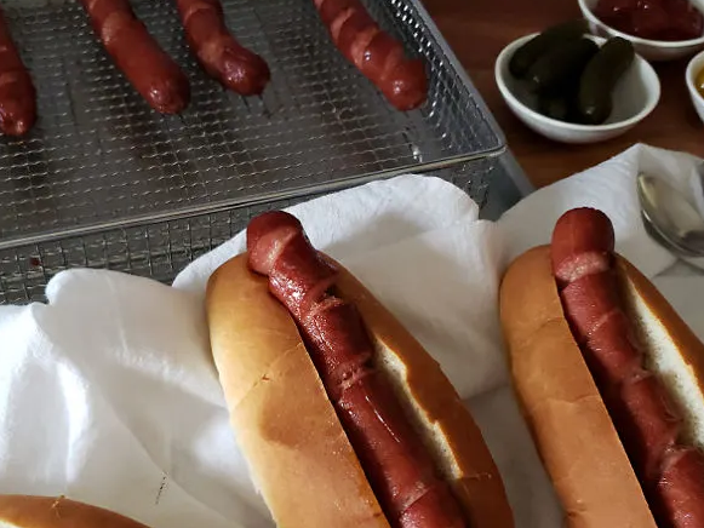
Input: what is distance between the bowl of pickle spear at (x=576, y=84) and the toasted bun at (x=338, y=481)
Measure in cm.
Output: 23.2 cm
Input: open gripper how much for the bowl of pickle spear at (x=576, y=84)? Measure in cm.
Output: 6.9 cm
Input: Do you think the toasted bun at (x=338, y=481) or the bowl of pickle spear at (x=576, y=84) is closer to the camera?
Output: the toasted bun
